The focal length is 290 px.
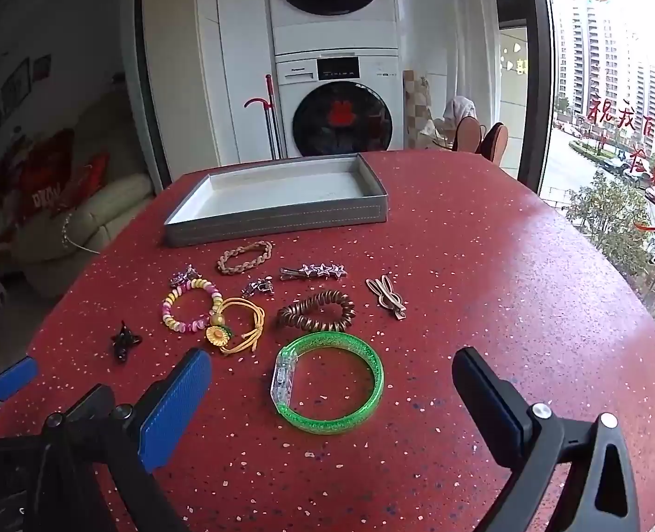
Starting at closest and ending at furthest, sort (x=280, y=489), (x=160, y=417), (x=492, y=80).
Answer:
(x=160, y=417) → (x=280, y=489) → (x=492, y=80)

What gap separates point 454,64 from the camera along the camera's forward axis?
1.04m

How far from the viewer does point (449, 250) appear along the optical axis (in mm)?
295

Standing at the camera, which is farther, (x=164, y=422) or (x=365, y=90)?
(x=365, y=90)

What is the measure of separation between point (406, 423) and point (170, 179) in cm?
137.6

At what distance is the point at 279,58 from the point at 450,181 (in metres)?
1.14

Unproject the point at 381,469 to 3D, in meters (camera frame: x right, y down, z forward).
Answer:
(0.030, 0.116, 0.131)

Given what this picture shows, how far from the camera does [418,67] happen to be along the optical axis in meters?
1.20

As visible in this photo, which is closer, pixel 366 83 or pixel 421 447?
pixel 421 447

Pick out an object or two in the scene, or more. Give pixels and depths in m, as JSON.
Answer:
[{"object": "tray", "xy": [273, 224], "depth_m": 0.344}]

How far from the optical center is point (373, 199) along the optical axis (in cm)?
33.4

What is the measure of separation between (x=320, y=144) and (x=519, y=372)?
4.561 feet

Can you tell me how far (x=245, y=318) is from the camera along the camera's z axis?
0.782 ft

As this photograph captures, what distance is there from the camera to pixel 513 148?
1.66m

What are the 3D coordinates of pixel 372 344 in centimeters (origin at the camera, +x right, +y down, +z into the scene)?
(3.4, 5.9, 20.7)

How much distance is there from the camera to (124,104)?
114.5 cm

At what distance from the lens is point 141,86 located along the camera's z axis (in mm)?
873

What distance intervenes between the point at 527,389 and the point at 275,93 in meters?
1.46
